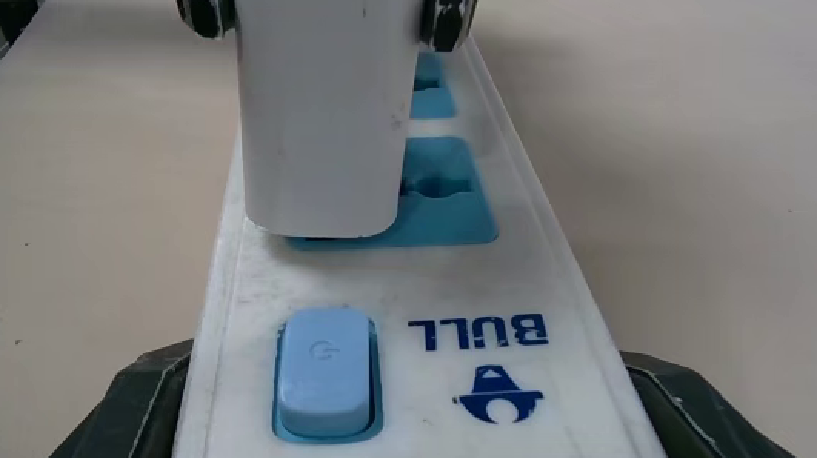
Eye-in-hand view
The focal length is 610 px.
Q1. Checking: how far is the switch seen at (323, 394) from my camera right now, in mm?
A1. 69

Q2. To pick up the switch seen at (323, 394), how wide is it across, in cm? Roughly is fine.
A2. 1

